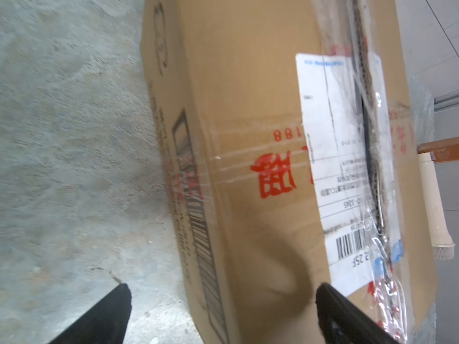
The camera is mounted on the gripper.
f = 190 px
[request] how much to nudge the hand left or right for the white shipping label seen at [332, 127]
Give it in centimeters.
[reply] Estimate: 6.6 centimeters to the right.
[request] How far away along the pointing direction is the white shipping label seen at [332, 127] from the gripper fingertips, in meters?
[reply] The white shipping label seen at [332, 127] is 0.052 meters ahead.
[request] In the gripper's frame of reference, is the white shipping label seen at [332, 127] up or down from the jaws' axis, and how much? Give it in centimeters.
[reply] The up/down offset of the white shipping label seen at [332, 127] from the tool axis, in the end effector's frame, is 6.5 centimeters up.
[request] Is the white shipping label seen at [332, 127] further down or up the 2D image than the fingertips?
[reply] The white shipping label seen at [332, 127] is further up in the 2D image.
